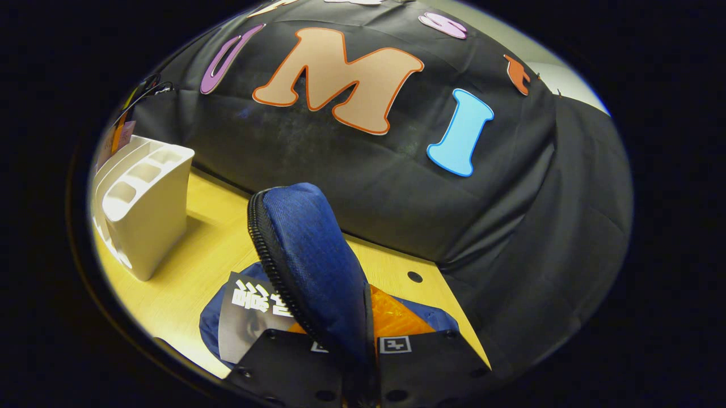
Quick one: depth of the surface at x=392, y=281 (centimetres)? Roughly 41.6 centimetres.
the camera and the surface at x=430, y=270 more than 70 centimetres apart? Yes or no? No
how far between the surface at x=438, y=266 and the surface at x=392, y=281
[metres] That's roughly 0.303 metres.
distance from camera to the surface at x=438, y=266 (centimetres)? The surface at x=438, y=266 sits about 62.6 centimetres away.
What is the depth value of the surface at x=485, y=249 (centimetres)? Somewhere near 61.5 centimetres.
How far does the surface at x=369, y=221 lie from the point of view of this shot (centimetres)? I'd estimate 51.2 centimetres.
